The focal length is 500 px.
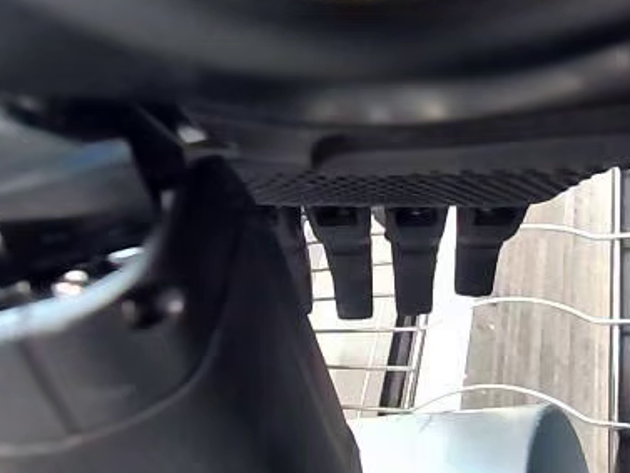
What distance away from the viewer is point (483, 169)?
0.219 feet

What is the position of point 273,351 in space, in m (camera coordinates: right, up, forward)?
(-0.005, -0.014, 0.063)

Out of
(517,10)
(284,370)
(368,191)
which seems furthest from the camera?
(368,191)

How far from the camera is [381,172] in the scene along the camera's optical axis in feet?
0.221

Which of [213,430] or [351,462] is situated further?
[351,462]

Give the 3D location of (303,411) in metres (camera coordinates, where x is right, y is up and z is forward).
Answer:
(-0.001, -0.023, 0.067)

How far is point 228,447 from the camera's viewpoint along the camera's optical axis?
59 millimetres

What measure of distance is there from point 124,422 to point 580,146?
0.195ft

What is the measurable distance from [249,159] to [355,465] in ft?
0.171

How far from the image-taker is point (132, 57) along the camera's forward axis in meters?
0.052

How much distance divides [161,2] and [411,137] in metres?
0.028

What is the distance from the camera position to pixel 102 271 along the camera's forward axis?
59 millimetres

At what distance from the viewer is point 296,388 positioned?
6.7cm

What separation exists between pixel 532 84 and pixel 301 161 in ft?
0.092

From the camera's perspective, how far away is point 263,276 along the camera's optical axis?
0.210 feet

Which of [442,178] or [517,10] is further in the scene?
[442,178]

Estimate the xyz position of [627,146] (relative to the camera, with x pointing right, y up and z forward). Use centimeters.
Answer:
(3.8, 1.1, 5.7)

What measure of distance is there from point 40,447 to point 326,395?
0.113ft

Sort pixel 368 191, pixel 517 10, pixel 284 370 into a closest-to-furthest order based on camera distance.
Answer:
pixel 517 10 < pixel 284 370 < pixel 368 191

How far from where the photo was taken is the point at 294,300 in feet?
0.231

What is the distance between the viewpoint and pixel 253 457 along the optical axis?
0.200ft

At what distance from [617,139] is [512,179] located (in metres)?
0.026
